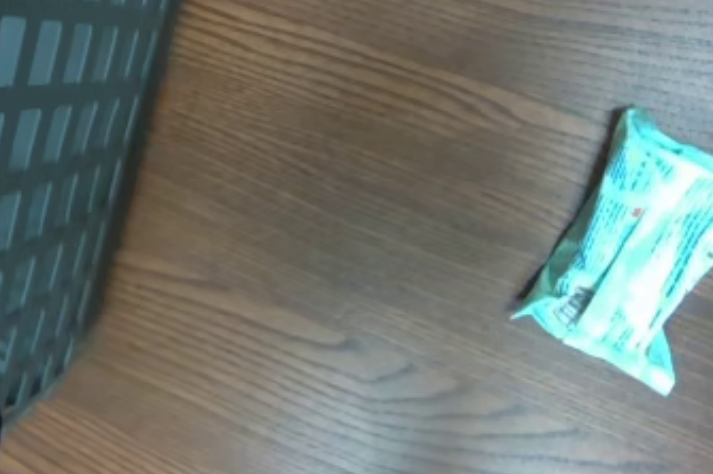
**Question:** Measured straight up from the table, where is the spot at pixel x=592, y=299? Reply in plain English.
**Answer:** Its height is 1.6 centimeters.

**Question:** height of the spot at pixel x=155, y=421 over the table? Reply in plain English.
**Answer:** It's 0.0 centimeters up.

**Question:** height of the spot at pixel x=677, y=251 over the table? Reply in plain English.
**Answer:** Its height is 1.6 centimeters.

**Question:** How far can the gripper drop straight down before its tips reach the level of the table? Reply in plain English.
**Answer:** I'd estimate 29.0 centimeters.

